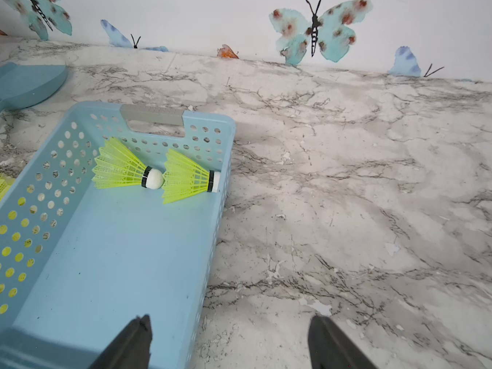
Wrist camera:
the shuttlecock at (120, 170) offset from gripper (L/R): Left: 5.1 in
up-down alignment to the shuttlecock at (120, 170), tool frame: Down: 0.9 in
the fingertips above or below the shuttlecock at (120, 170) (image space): Below
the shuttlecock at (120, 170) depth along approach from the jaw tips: 8.6 in
